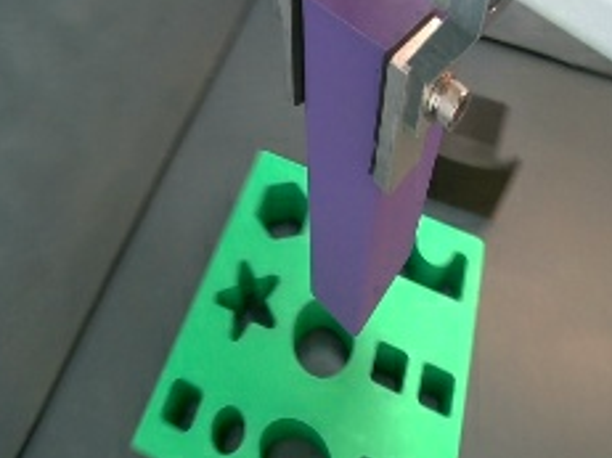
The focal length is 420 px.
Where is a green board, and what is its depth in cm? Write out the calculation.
Position in the image: (258, 379)
Edges: (192, 309), (462, 420)
Size in pixels = √((462 - 192)² + (420 - 309)²) = 292 px
True size ≈ 22.9 cm
Depth = focal length · true size / size in pixels = 420 · 22.9 / 292 = 32.9 cm
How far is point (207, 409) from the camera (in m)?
0.32
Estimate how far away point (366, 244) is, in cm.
18.3
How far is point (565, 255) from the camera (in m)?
0.44
